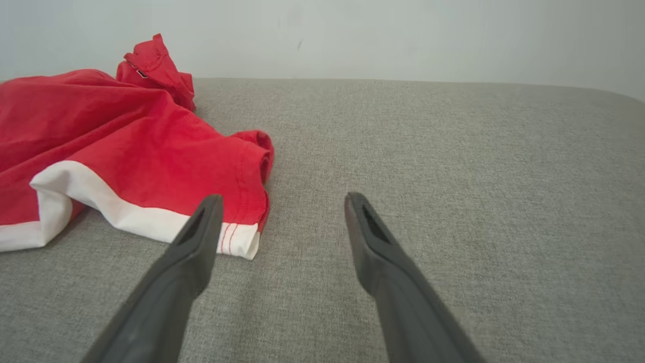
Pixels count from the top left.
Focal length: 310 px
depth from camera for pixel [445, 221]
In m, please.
0.20 m.
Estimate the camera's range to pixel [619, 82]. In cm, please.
48 cm.
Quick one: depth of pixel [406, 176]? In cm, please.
22 cm.
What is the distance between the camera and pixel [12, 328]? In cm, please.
14 cm.
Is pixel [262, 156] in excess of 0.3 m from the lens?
Nope.
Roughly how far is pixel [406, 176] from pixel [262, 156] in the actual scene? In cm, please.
10 cm.
